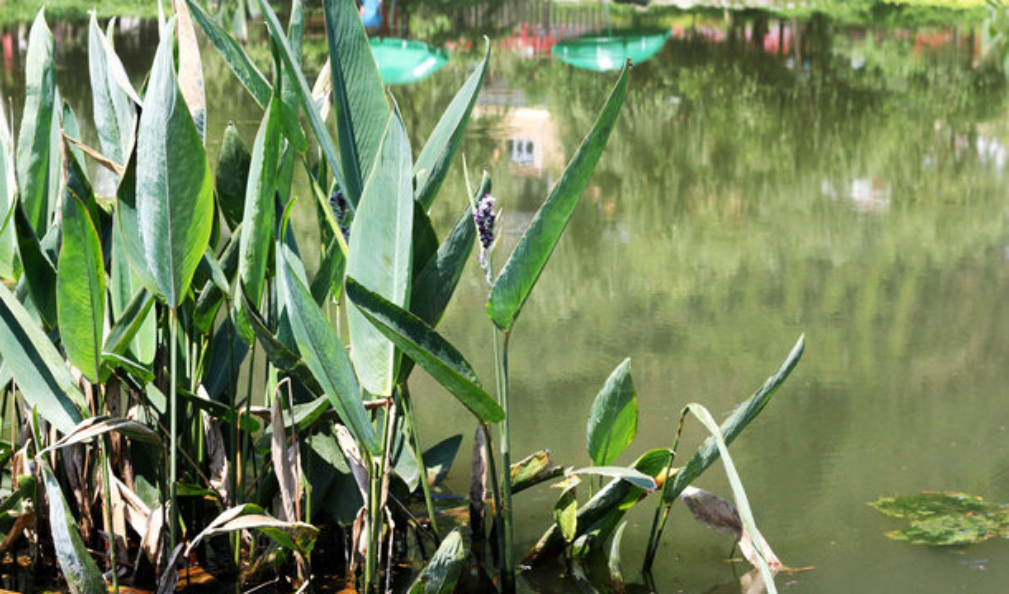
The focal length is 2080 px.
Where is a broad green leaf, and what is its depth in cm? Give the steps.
Pixel: (170, 182)
Edges: (164, 37), (177, 304)
Size in the image = sqrt((177 - 164)^2 + (304 - 37)^2) = 267 px
True size ≈ 37.1 cm
Distance = focal length * true size / size in the image = 2080 * 37.1 / 267 = 289.0 cm
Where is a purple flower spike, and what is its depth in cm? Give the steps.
Pixel: (486, 231)
Edges: (484, 195), (487, 282)
Size in the image = sqrt((487 - 484)^2 + (282 - 195)^2) = 87 px
True size ≈ 12.2 cm
Distance = focal length * true size / size in the image = 2080 * 12.2 / 87 = 291.7 cm
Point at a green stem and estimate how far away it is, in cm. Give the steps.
Pixel: (172, 428)
Edges: (172, 307), (172, 550)
Size in the image = 550 - 307 = 243 px
True size ≈ 34.7 cm
Distance = focal length * true size / size in the image = 2080 * 34.7 / 243 = 297.0 cm
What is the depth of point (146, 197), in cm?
288.4
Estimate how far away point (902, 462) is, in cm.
380.2
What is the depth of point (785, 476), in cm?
374.4
